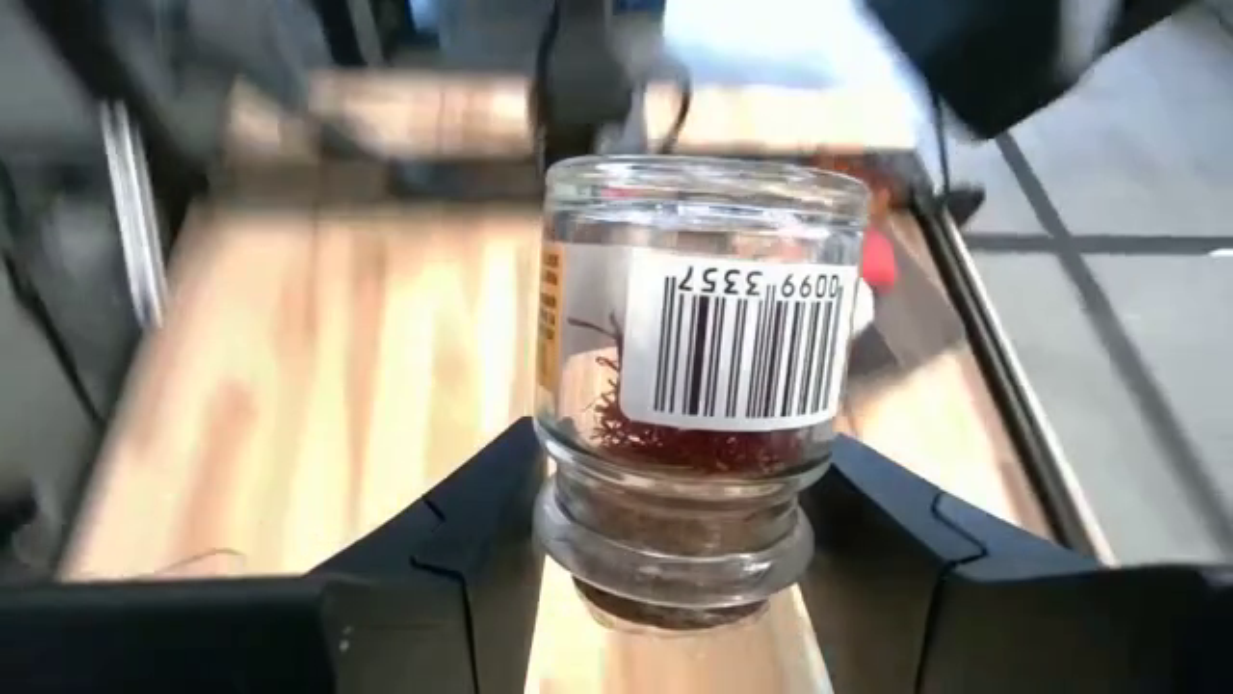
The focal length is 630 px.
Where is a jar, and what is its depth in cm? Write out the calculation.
Pixel: (704, 247)
Opposite edges: (676, 622), (710, 159)
Apparent size = sqrt((710 - 676)^2 + (622 - 159)^2) = 464 px
Physical size ≈ 5.4 cm
Depth = focal length * physical size / apparent size = 630 * 5.4 / 464 = 7.3 cm
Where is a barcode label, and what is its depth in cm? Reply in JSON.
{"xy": [738, 324], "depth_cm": 6.8}
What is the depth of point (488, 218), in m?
0.632
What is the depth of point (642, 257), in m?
0.069
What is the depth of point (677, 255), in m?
0.068
